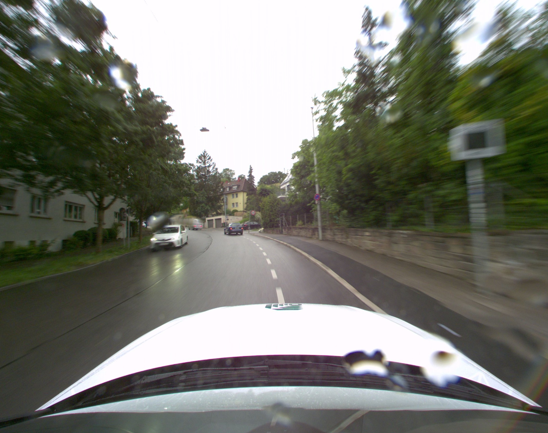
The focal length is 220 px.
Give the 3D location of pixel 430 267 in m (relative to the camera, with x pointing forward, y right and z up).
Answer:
(5.63, 4.04, -1.30)

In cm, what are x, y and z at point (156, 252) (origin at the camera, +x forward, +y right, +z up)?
(1371, -705, -215)

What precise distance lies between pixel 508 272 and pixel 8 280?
12845 mm

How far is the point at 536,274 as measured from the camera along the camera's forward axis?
3.81 m

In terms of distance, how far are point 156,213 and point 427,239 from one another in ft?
85.0

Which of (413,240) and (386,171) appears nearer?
(413,240)

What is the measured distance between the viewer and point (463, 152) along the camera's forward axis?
13.5 feet

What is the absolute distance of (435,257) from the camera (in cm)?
547

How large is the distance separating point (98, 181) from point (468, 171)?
14.2 metres

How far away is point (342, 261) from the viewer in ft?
23.1

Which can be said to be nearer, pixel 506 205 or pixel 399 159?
pixel 506 205

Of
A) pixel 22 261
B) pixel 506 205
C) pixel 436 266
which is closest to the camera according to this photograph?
pixel 506 205

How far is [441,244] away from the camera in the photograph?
17.4ft

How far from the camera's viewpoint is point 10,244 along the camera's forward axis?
12.3 m

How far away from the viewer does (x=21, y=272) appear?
330 inches

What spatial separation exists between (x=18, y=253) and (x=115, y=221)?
42.6ft

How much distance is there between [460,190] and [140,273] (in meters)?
9.29

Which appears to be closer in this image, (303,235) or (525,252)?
(525,252)

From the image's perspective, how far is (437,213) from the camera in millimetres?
5720

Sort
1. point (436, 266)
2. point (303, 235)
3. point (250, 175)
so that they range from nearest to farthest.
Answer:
1. point (436, 266)
2. point (303, 235)
3. point (250, 175)

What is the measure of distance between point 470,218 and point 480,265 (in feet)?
3.53

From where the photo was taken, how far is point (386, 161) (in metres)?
6.38

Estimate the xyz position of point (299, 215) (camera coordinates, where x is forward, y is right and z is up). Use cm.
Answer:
(2565, 303, 7)
